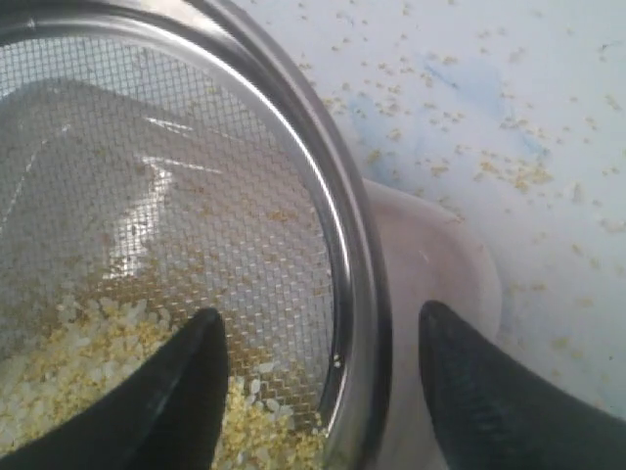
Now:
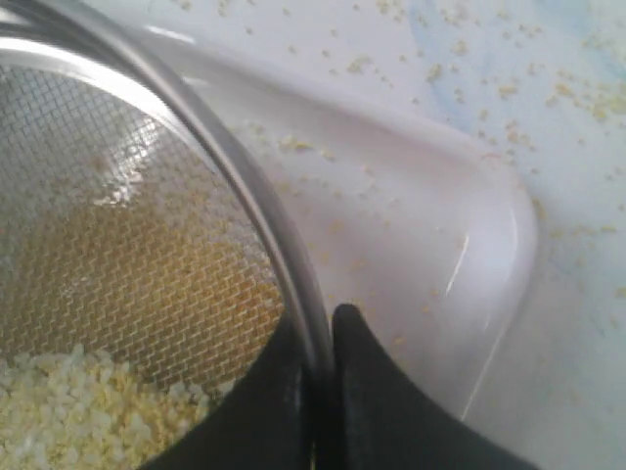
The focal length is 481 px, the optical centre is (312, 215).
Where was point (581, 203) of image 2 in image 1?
[513, 265]
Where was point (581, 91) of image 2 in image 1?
[503, 166]
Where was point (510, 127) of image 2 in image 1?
[443, 201]
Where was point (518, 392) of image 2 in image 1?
hidden
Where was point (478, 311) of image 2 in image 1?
hidden
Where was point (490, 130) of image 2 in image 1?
[426, 204]
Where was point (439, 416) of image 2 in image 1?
on the gripper
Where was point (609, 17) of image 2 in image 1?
[522, 101]
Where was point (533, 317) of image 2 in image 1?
hidden
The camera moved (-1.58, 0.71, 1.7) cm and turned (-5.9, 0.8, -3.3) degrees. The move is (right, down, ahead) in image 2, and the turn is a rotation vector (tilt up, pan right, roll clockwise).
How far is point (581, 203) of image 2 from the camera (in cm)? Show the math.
Match in image 1: (513, 265)
Lens distortion: small
Without the rotation = (513, 265) rotated by (5.9, -0.8, 3.3) degrees = (502, 226)
Parallax in x = 502 - 581 = -79 px
Pixels from centre = 502 - 312 = 190 px
Depth = (focal length * move right - pixels from centre * move ahead) / parallax = (481 * (-1.58) - 190 * 1.7) / (-79) = (-759.98 - 323) / (-79) = -1082.98 / (-79) = 13.7 cm
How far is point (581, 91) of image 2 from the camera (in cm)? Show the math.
Match in image 1: (503, 166)
Lens distortion: small
Without the rotation = (503, 166) rotated by (5.9, -0.8, 3.3) degrees = (502, 127)
Parallax in x = 502 - 581 = -79 px
Pixels from centre = 502 - 312 = 190 px
Depth = (focal length * move right - pixels from centre * move ahead) / parallax = (481 * (-1.58) - 190 * 1.7) / (-79) = (-759.98 - 323) / (-79) = -1082.98 / (-79) = 13.7 cm
